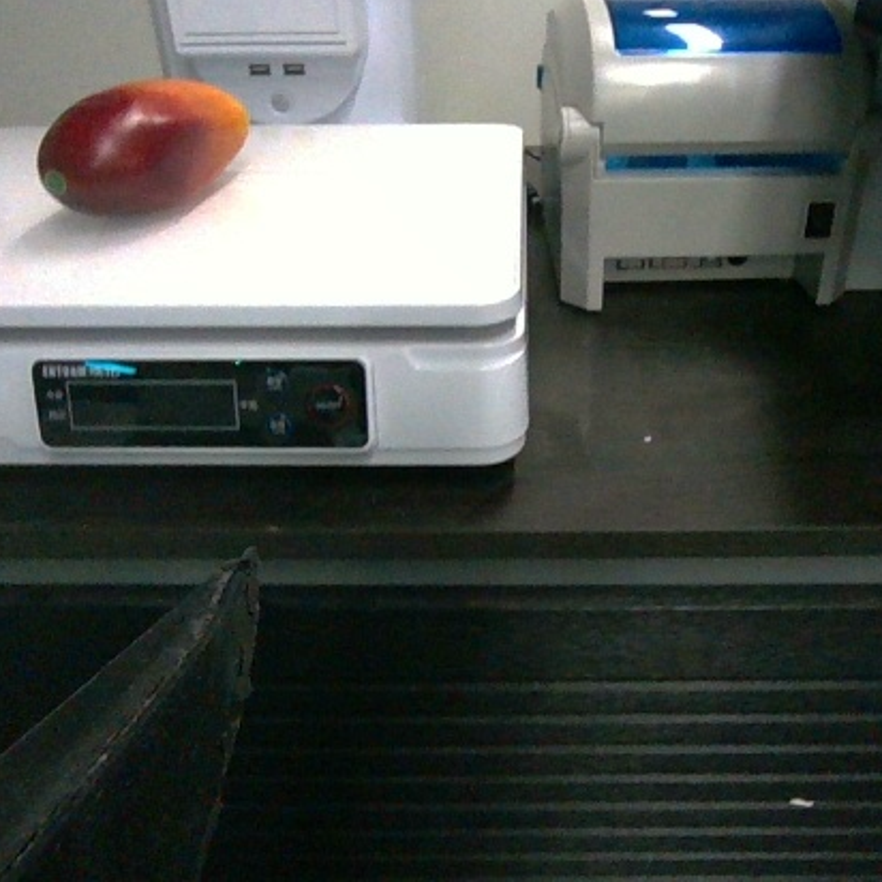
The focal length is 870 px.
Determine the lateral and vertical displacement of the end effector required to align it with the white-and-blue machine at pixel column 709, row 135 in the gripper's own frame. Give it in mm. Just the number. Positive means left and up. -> [-89, -48]
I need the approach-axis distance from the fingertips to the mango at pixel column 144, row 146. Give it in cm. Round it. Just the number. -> 31
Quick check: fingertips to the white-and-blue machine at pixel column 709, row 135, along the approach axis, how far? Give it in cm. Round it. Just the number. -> 40
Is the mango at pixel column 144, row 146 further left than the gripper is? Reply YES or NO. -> YES
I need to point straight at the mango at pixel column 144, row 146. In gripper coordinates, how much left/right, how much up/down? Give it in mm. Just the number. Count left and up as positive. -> [182, -30]
